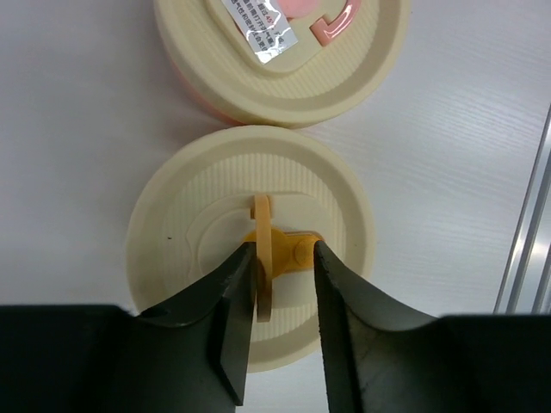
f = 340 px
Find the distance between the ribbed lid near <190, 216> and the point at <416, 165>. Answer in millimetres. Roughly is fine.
172
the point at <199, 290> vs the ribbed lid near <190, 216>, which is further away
ribbed lid near <190, 216>
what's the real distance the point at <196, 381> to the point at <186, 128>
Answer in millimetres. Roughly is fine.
154
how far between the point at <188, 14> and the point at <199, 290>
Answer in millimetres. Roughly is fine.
108
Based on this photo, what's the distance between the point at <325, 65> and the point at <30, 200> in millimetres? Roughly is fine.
165
